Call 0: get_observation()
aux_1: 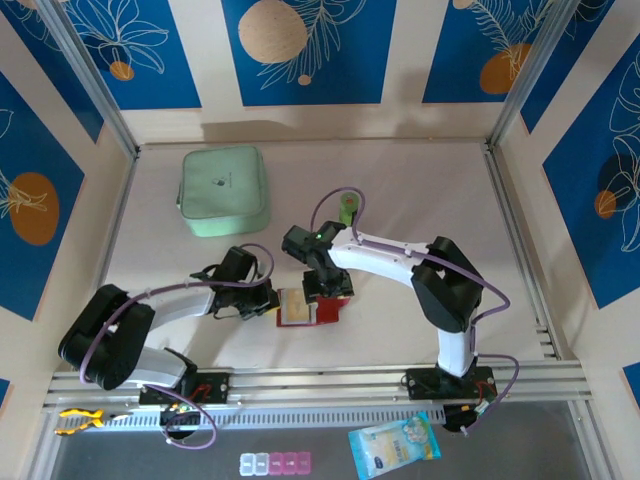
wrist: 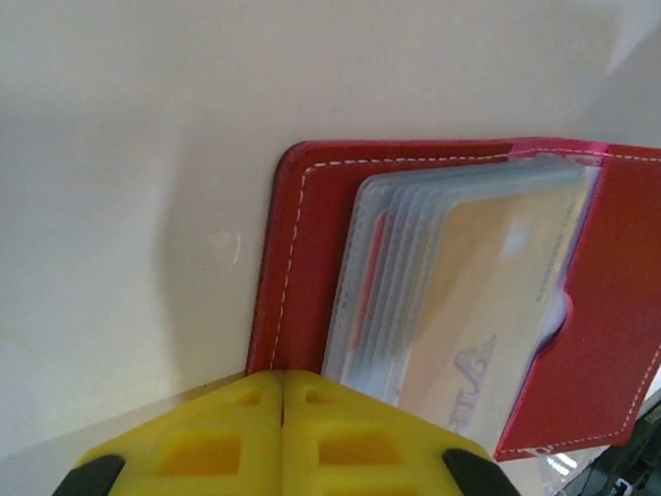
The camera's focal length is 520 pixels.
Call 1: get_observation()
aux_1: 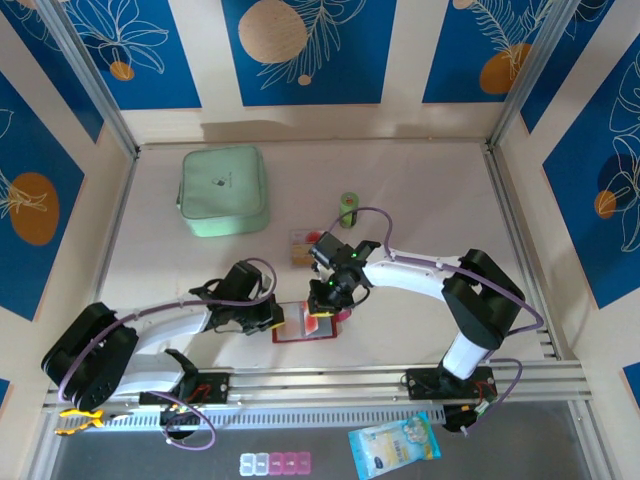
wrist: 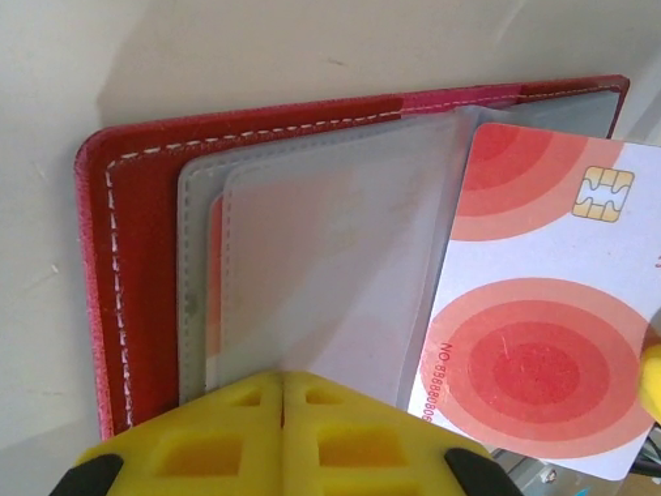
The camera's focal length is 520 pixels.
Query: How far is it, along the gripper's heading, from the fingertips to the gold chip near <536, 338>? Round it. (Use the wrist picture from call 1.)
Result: 1 inch
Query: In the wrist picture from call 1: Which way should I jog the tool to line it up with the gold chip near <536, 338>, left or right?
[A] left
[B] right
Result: [B] right
